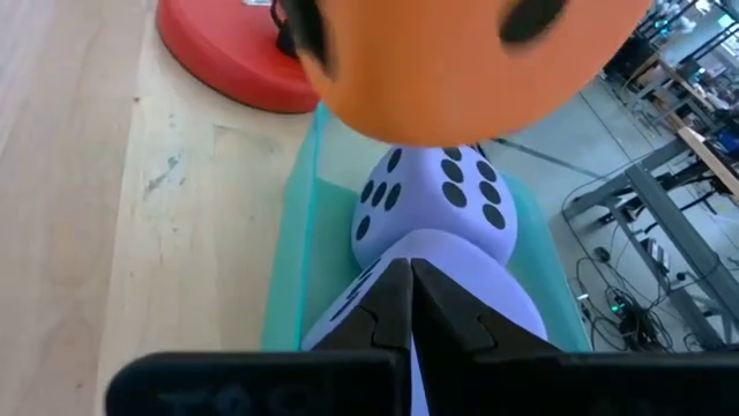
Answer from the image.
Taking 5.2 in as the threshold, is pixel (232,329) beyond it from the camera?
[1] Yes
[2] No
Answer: 1
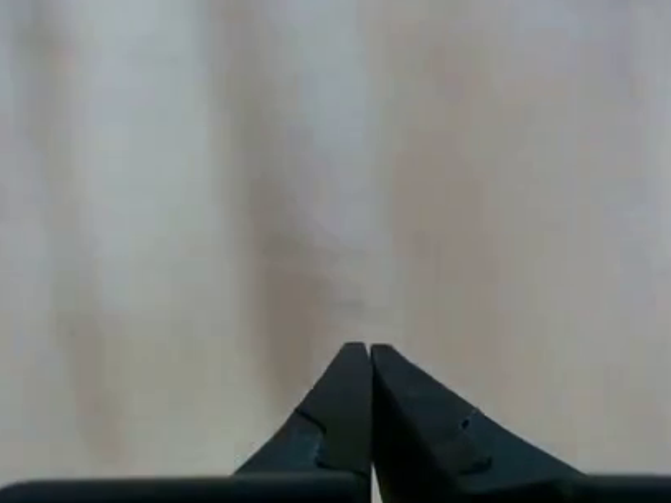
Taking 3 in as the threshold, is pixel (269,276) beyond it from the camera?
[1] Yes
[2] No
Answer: 1
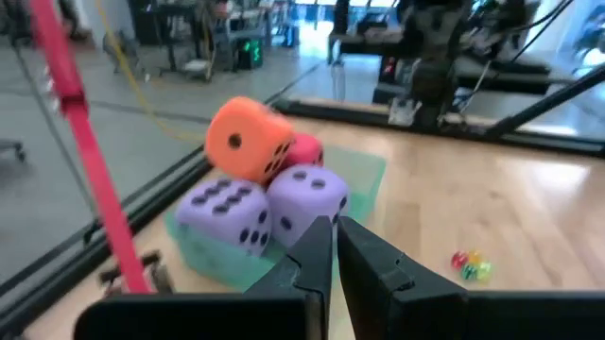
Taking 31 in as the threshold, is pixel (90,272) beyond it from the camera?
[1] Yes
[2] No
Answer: 2
